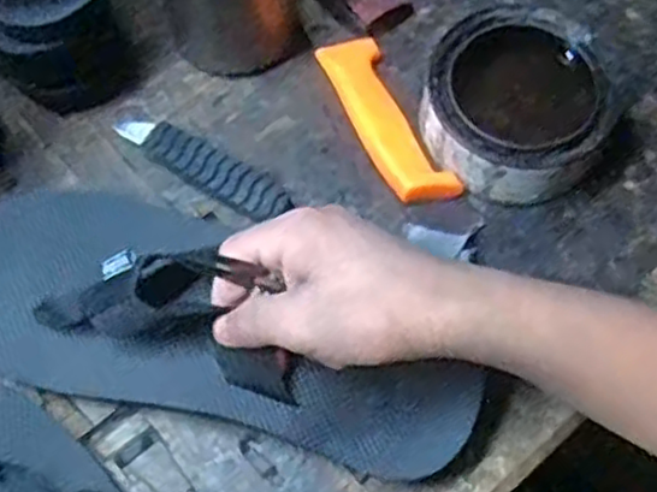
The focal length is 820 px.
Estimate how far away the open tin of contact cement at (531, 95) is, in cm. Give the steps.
Endpoints: (418, 111), (618, 111)
Real size ~ 11.5 cm
Size in pixels = 618 - 418 = 200 px
Distance from the camera = focal length * real size / size in pixels = 820 * 11.5 / 200 = 47.1 cm
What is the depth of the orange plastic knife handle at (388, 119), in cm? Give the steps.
Endpoints: (337, 43), (435, 201)
Real size ~ 10.9 cm
Size in pixels = sqrt((435 - 337)**2 + (201 - 43)**2) = 186 px
Distance from the camera = focal length * real size / size in pixels = 820 * 10.9 / 186 = 48.1 cm
